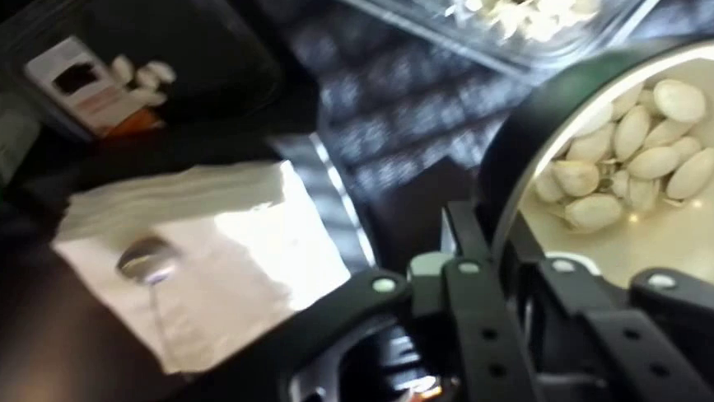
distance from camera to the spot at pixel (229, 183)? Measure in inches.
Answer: 15.8 inches
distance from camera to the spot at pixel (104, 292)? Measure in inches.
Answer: 16.9 inches
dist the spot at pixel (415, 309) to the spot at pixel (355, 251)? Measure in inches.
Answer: 13.1 inches
